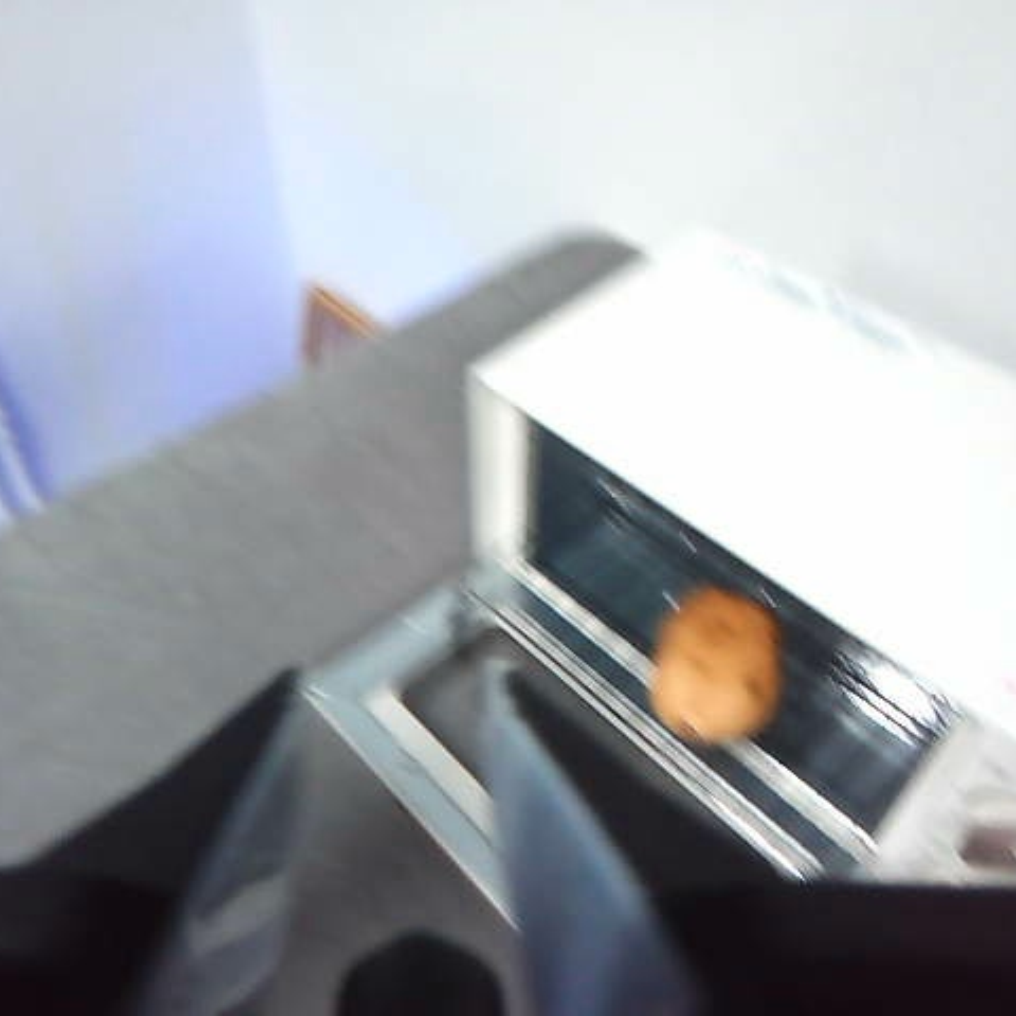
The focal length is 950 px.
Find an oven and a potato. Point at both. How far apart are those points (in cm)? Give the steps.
Oven: pixel (813, 424), depth: about 50.1 cm
Potato: pixel (716, 663), depth: about 48.1 cm
Gap across the image: about 13.5 cm
Depth gap = 50.1 - 48.1 = 2.0 cm
Distance = sqrt(gap across the image^2 + depth gap^2) = sqrt(13.5^2 + 2.0^2) = 13.6 cm
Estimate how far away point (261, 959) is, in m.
0.101
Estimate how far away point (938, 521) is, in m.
0.451
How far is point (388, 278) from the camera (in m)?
1.249
